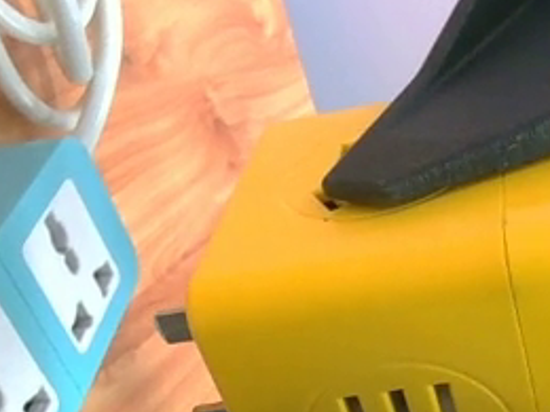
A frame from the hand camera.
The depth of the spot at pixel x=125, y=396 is 313 millimetres.
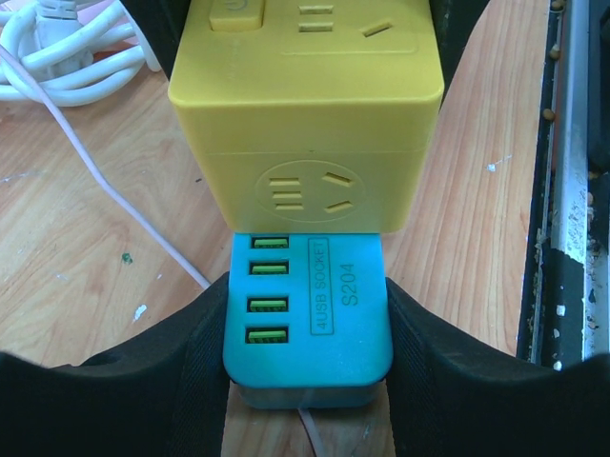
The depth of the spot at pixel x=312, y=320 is 118 millimetres.
